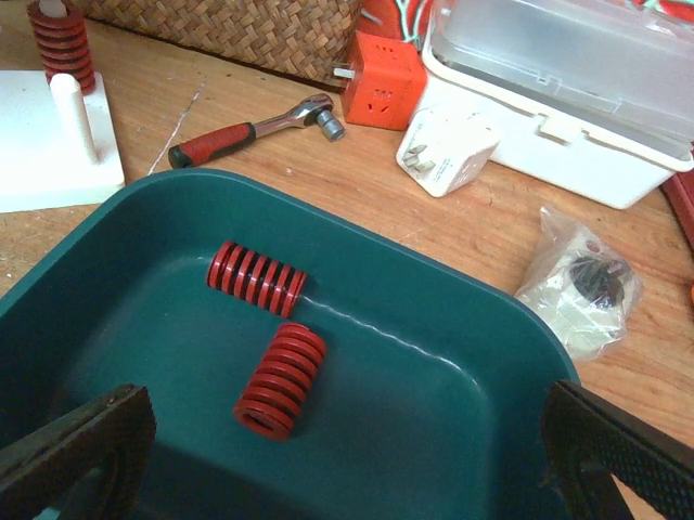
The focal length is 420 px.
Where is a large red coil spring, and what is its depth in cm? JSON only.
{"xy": [61, 37], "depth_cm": 26.2}
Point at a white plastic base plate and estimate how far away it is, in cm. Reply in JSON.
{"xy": [41, 172], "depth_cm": 25.1}
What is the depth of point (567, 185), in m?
0.417
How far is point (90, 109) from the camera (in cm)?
29.2
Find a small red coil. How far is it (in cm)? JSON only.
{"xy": [268, 406], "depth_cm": 19.4}
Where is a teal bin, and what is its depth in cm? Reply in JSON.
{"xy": [418, 427], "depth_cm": 23.4}
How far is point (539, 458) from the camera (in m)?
0.203
